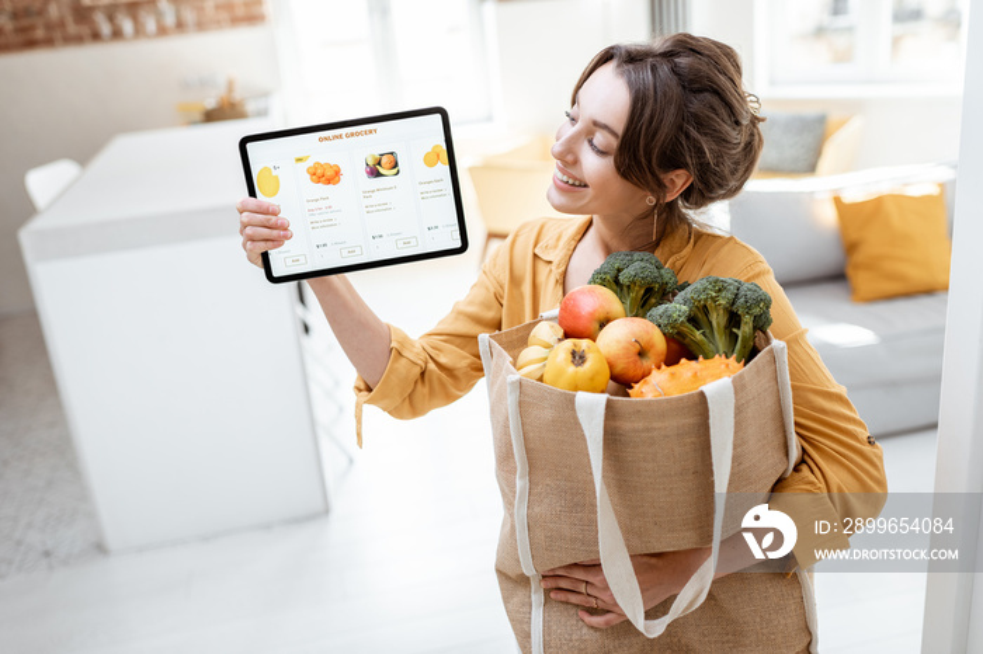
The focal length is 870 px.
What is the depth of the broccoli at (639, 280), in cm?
93.4
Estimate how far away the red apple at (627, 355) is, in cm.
84.0
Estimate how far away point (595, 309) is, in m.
0.905
